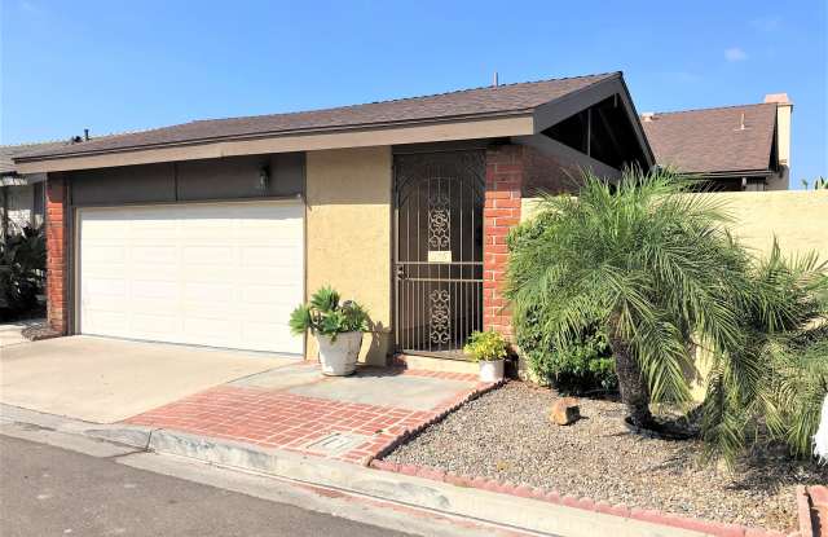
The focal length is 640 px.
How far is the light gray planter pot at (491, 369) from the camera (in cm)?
750.0
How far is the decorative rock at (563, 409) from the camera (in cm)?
597.7
